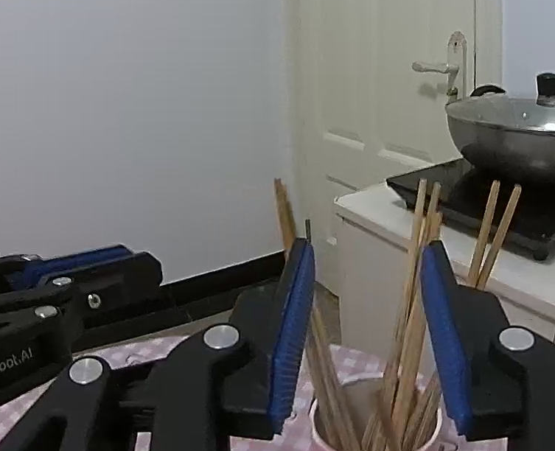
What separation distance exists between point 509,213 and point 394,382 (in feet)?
0.43

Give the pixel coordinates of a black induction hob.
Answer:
[522, 205]

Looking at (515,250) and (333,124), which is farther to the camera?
(333,124)

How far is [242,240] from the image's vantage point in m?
1.89

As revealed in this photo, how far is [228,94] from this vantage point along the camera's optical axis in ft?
5.42

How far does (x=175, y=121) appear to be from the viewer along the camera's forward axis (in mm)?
1607

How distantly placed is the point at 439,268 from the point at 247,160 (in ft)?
5.58

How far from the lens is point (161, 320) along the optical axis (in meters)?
1.76

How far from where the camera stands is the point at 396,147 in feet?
4.18

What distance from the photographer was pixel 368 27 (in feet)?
4.04

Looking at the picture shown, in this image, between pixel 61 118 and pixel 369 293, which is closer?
pixel 369 293

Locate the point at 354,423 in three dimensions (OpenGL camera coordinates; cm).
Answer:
(4.7, -13.9, -29.4)

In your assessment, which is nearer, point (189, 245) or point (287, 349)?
point (287, 349)

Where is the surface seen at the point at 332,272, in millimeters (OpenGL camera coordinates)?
(215, -188, -1808)

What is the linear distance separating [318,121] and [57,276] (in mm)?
1537

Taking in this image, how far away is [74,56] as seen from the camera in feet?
4.53

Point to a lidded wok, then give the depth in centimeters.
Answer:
(545, 138), 46.8 centimeters

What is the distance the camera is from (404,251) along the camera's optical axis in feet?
1.90

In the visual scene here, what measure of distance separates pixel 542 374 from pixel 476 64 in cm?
102.6
